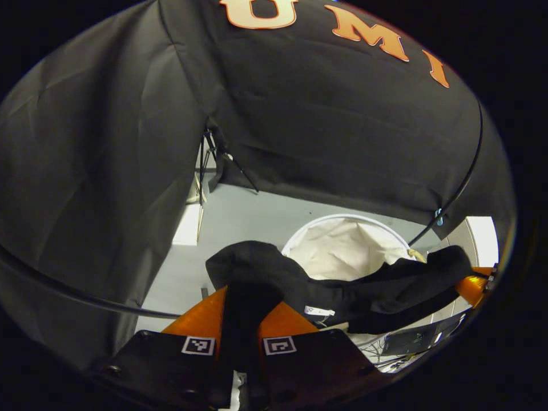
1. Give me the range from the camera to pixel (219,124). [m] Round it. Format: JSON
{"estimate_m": 0.81}
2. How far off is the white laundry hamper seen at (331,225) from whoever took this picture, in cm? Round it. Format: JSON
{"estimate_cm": 57}
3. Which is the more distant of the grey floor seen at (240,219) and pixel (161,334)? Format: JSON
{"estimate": "grey floor seen at (240,219)"}
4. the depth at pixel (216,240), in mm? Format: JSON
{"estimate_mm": 865}
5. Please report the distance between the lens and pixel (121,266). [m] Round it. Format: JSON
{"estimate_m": 0.54}
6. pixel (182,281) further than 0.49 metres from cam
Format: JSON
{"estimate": true}
